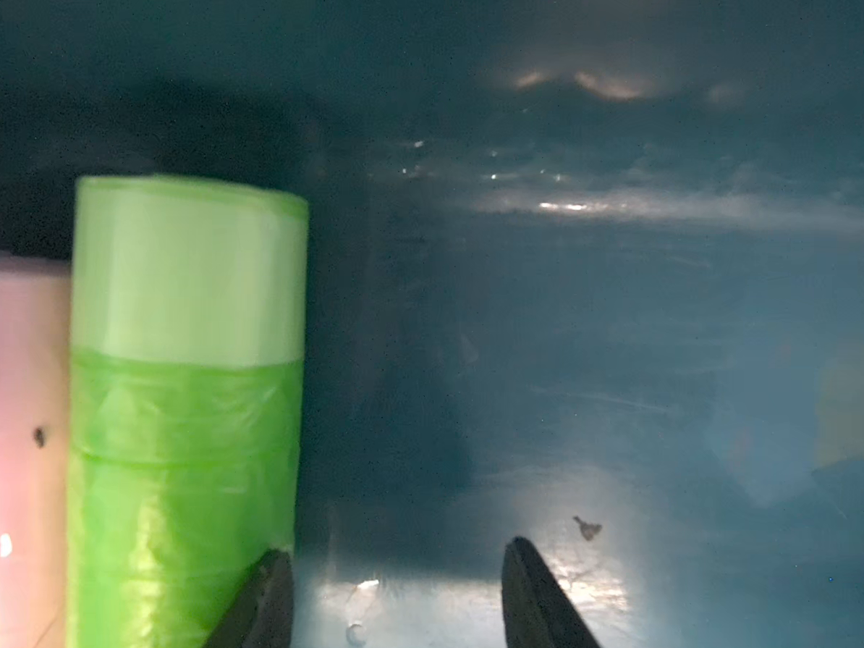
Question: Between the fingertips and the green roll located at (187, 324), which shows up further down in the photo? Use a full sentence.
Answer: The fingertips are further down in the photo.

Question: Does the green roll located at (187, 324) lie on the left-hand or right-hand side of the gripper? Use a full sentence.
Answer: The side of the gripper that the green roll is on is the left.

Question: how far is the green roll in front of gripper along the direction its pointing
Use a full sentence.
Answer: The forward offset of the green roll from the gripper's fingertips along the tool axis is 0.6 cm.

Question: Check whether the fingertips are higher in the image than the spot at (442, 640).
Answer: Yes.

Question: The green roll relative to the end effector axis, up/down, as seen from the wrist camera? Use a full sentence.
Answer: Aligning the fingers with the green roll, as seen in the wrist camera, takes a vertical move of 4.5 cm up.

